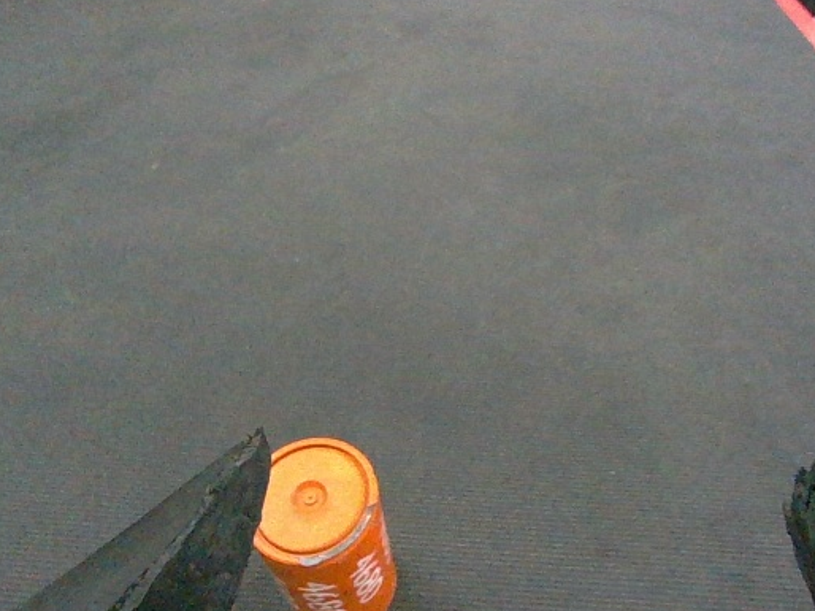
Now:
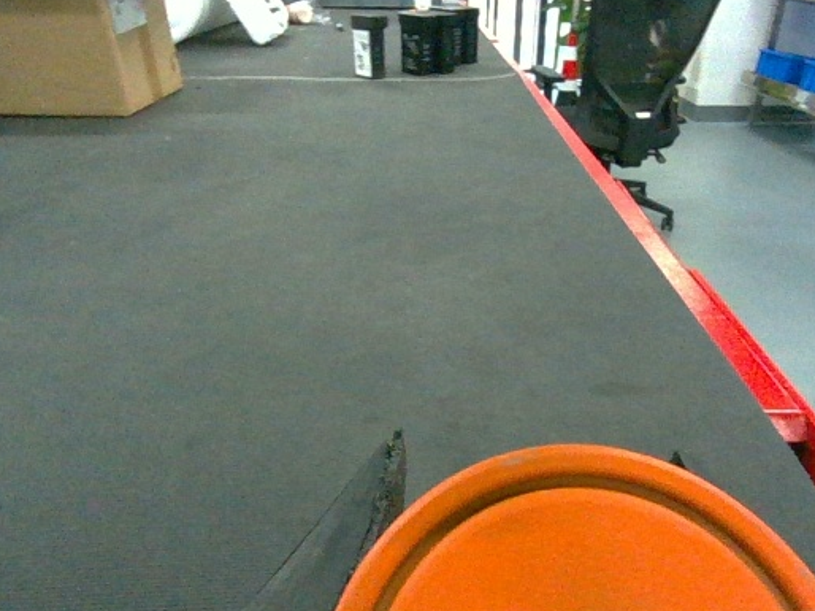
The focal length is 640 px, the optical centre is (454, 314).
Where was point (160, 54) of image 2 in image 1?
out of view
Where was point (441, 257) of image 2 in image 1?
[655, 219]
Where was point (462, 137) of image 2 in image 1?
[643, 6]
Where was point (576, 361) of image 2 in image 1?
out of view
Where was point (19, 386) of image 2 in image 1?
[91, 433]
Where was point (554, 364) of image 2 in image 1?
out of view
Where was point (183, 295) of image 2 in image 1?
[302, 271]
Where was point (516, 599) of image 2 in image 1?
out of view
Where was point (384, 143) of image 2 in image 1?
[540, 13]
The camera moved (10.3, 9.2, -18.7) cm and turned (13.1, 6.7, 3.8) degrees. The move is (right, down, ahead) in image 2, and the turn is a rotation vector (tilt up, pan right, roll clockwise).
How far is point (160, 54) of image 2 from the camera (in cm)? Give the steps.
In image 1: out of view, so can't triangulate
Depth ≈ 124.9 cm
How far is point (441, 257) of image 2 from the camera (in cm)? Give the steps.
In image 1: (655, 219)
Lens distortion: small
Corrected for the turn = (655, 219) rotated by (-13.1, -6.7, -3.8) degrees = (572, 357)
Shift in x = 572 − 441 = 131 px
Pixels from centre = 572 − 454 = 118 px
Depth = (focal length × move right − pixels from centre × move ahead) / shift = (640 × 10.3 − 118 × (-18.7)) / 131 = (6592 − (-2206.6)) / 131 = 8798.6 / 131 = 67.2 cm
